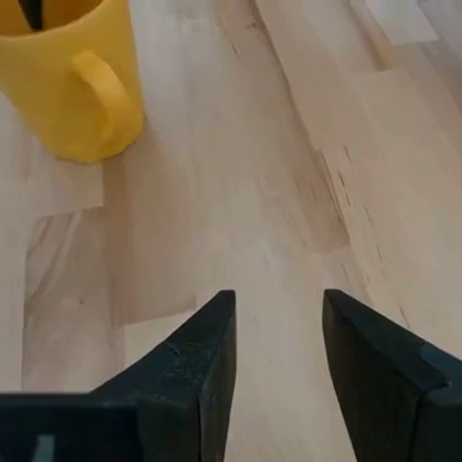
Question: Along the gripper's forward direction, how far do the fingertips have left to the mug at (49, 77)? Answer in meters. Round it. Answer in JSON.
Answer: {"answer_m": 0.13}

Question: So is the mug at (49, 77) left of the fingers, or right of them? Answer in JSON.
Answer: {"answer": "left"}

